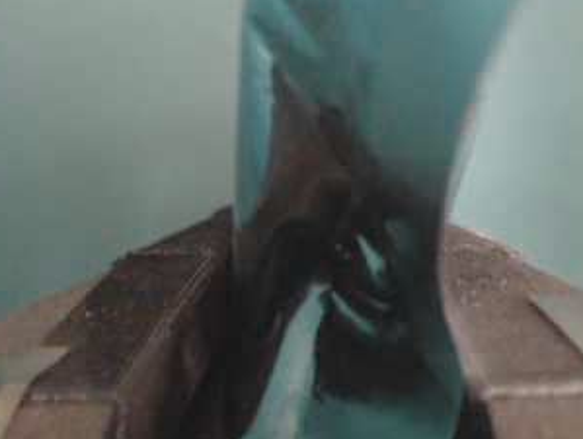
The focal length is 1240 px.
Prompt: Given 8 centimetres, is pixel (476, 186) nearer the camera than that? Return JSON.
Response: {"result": false}

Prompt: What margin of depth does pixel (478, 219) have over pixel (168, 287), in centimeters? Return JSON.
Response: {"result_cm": 6}

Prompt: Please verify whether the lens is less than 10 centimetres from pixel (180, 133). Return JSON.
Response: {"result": false}

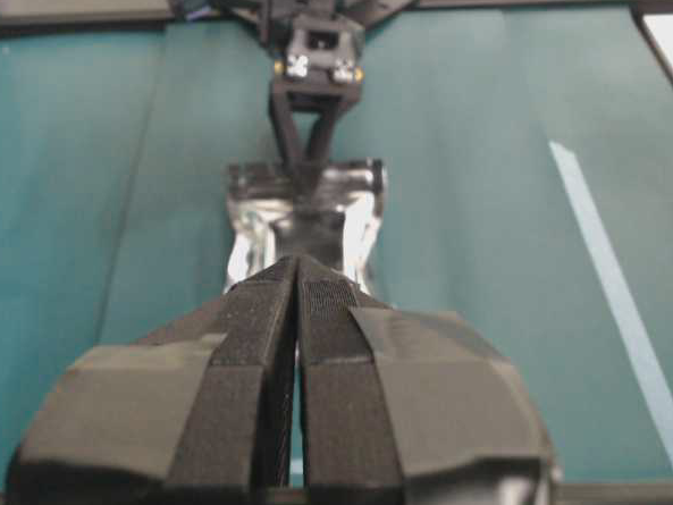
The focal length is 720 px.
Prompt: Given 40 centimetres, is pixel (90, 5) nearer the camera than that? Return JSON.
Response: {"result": false}

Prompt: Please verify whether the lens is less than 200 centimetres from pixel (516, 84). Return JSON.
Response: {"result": true}

